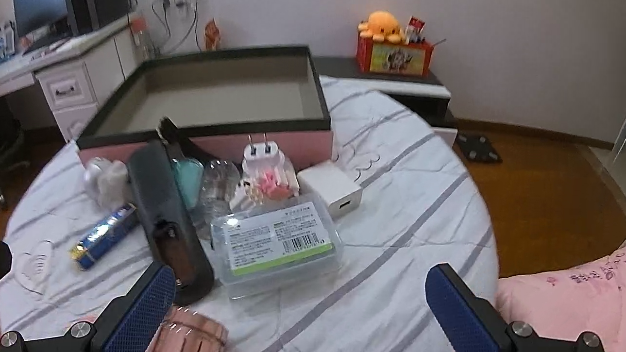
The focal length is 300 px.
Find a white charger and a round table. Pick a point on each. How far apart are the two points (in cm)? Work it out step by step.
White charger: pixel (336, 192), depth ≈ 26.1 cm
Round table: pixel (377, 335), depth ≈ 18.1 cm
Difference in the image plane ≈ 9.9 cm
Depth difference = 26.1 - 18.1 = 8.0 cm
Total distance = √(difference in the image plane² + depth difference²) = √(9.9² + 8.0²) = 12.7 cm
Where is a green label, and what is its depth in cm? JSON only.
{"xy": [278, 247], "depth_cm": 20.5}
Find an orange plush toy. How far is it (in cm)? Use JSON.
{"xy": [382, 26], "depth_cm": 113.5}
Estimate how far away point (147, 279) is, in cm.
9.0
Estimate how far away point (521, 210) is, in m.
1.189
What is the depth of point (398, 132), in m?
0.360
